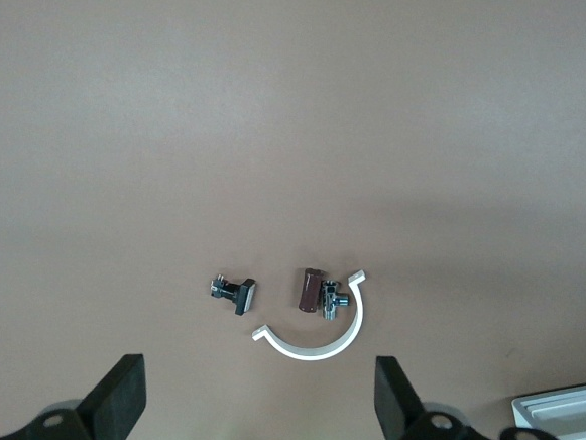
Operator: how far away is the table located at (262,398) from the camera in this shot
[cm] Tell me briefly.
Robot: Relative to the camera, the table located at (262,398) sits at a depth of 64.6 cm.
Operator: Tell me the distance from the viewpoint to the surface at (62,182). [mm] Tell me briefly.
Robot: Looking through the camera, the surface at (62,182) is about 590 mm away.
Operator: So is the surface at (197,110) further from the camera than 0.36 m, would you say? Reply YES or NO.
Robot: YES
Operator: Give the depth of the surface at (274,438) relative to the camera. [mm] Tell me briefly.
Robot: Seen from the camera, the surface at (274,438) lies at a depth of 660 mm.
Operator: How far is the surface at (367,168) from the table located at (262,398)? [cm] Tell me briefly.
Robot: The straight-line distance between the surface at (367,168) and the table located at (262,398) is 41.3 cm.
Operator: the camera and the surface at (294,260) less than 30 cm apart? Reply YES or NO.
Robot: NO
